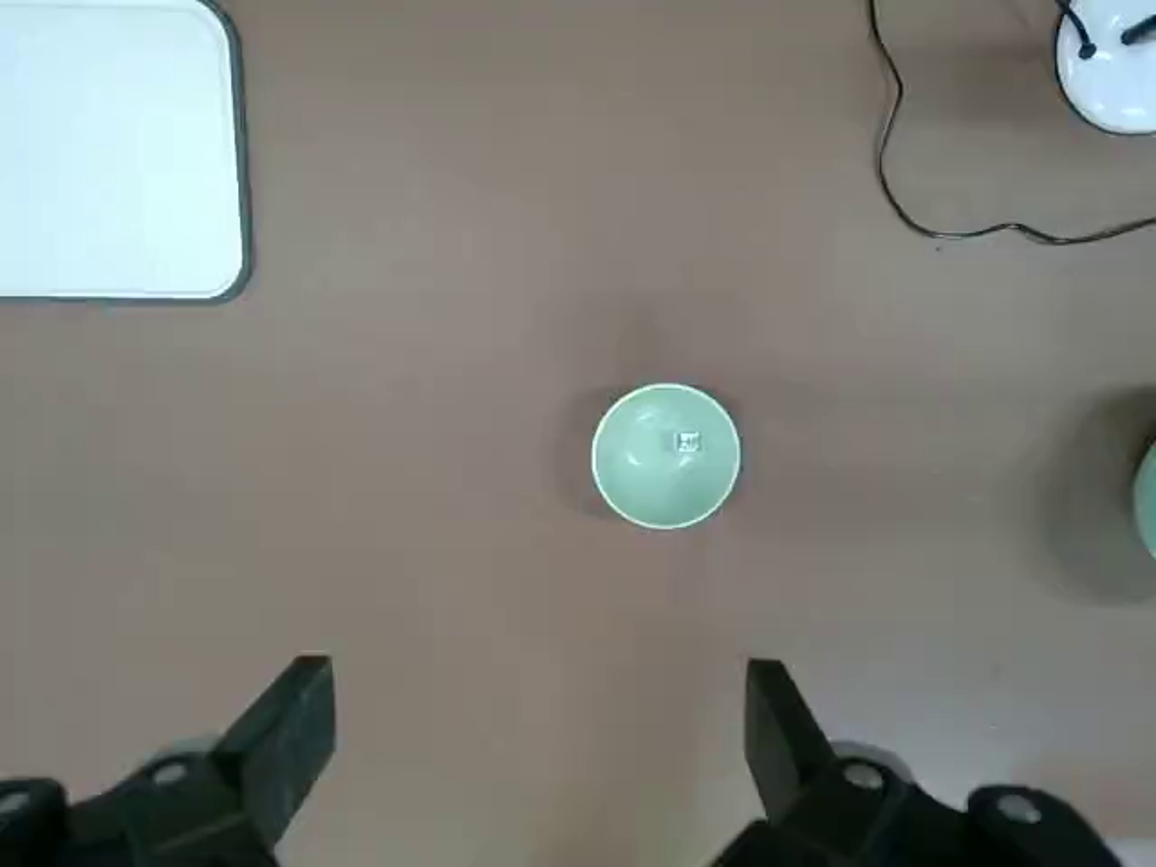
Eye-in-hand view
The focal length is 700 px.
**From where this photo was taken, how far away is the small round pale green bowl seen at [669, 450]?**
0.612 m.

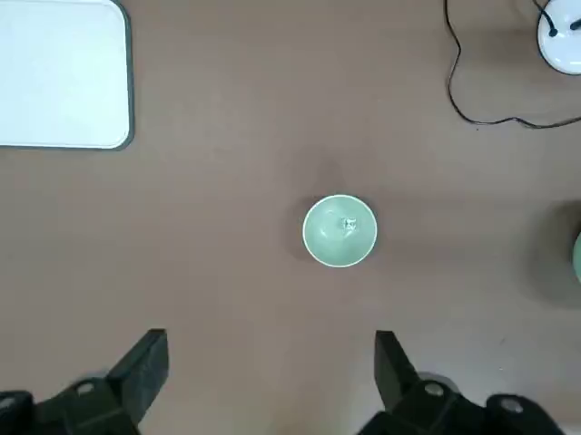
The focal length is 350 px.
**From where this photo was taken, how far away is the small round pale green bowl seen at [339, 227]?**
0.614 m.

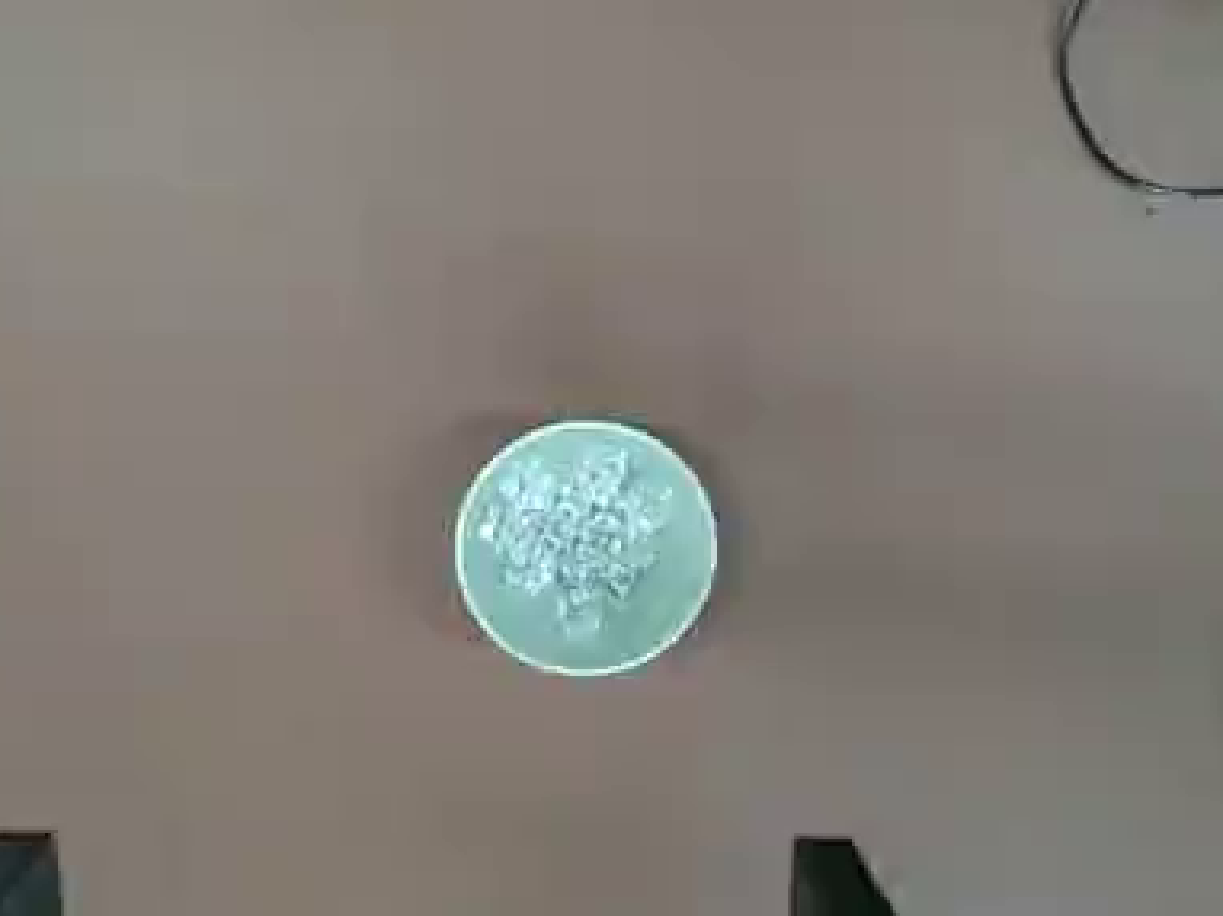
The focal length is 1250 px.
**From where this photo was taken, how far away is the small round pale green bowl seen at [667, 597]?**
0.603 m.

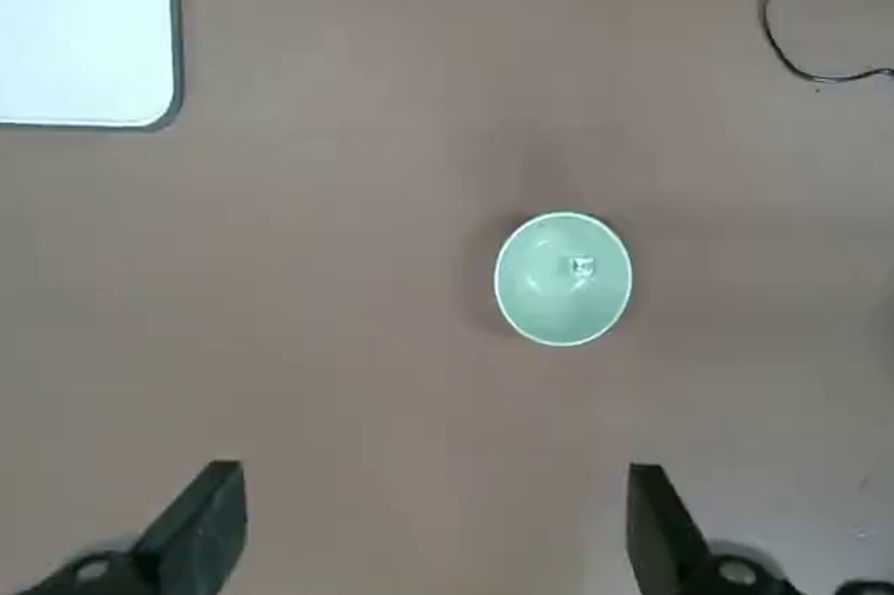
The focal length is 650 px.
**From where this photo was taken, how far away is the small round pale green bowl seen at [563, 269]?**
0.614 m.

